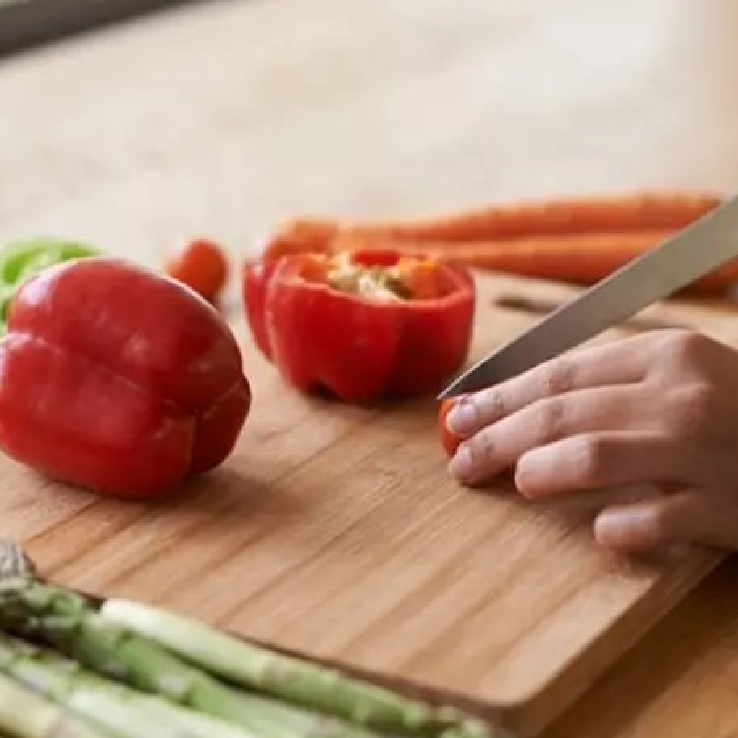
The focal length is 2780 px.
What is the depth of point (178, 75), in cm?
143.1
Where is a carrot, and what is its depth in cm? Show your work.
Pixel: (520, 220)
Edges: (285, 233), (717, 204)
Size in the image = √((717 - 285)² + (233 - 204)²) = 433 px
Actual size ≈ 17.4 cm
Distance from the camera = focal length · actual size / size in the image = 2780 · 17.4 / 433 = 111.7 cm
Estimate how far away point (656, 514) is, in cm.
82.7
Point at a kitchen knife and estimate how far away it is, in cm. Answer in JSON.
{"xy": [683, 257], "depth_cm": 92.5}
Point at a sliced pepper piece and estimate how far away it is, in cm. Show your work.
Pixel: (367, 322)
Edges: (251, 317), (472, 327)
Size in the image = √((472 - 251)² + (327 - 317)²) = 221 px
Actual size ≈ 7.6 cm
Distance from the camera = focal length · actual size / size in the image = 2780 · 7.6 / 221 = 95.6 cm
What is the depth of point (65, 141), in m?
1.300
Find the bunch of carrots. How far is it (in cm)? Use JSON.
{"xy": [536, 234], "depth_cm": 112.0}
